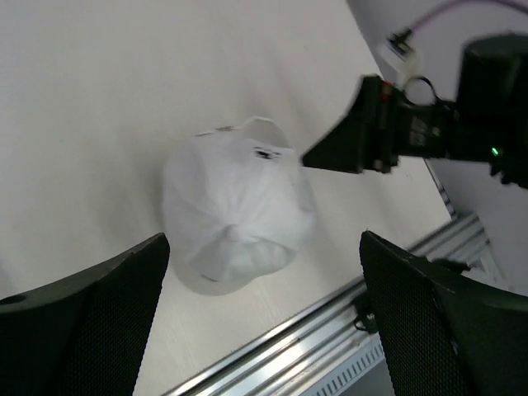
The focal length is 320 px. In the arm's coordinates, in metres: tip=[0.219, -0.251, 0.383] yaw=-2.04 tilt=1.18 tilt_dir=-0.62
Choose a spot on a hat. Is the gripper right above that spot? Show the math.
Hat: pixel (239, 205)
Where the gripper would land: (177, 275)
Gap right in the image ≈ 0.028 m
Gap up in the image ≈ 0.052 m
Image right, in the arm's axes = (cos(yaw), sin(yaw)) = (cos(-2.04), sin(-2.04)) = (-0.452, -0.892)
Image up, in the arm's axes = (-sin(yaw), cos(yaw)) = (0.892, -0.452)
Move = gap right × image right + gap up × image up = 0.028 × (-0.452, -0.892) + 0.052 × (0.892, -0.452) = (0.034, -0.048) m
Goal = tip + move = (0.219, -0.251) + (0.034, -0.048) = (0.253, -0.299) m
Length of the move = √(0.034² + (-0.048)²) = 0.059 m
Lined up (within 0.02 m)? 0.059 ≥ 0.02, so no
